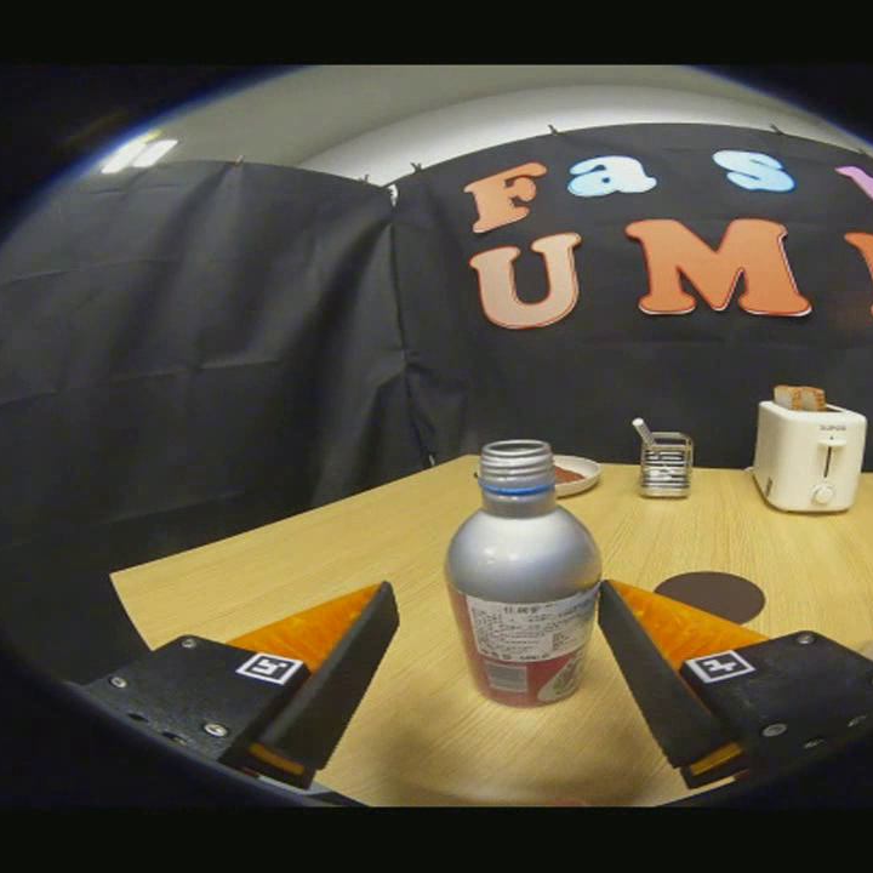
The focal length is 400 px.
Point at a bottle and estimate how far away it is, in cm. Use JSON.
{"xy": [523, 581], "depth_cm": 15.1}
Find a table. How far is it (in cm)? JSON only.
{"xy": [308, 546], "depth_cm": 47.0}
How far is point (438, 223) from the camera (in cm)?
113.1
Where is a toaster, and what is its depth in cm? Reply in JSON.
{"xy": [809, 456], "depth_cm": 38.7}
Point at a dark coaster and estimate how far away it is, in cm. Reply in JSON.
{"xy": [712, 597], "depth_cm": 28.3}
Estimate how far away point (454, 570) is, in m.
0.168
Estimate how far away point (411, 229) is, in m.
1.136
